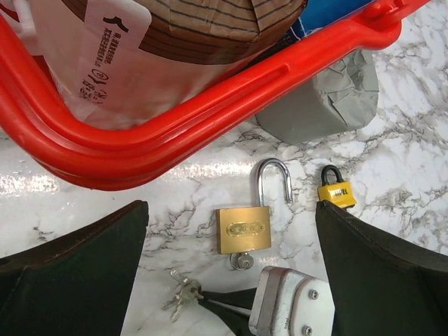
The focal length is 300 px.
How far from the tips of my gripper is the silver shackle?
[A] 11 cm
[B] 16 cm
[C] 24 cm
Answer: C
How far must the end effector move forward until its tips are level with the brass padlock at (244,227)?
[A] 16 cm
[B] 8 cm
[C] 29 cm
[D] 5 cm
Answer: B
